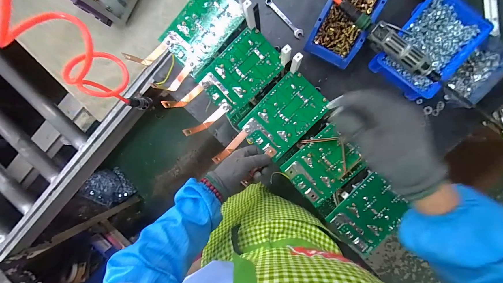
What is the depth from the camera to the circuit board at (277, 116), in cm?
45.3
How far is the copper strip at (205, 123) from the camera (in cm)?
46.8
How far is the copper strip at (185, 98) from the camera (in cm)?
46.7
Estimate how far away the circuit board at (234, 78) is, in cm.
45.8
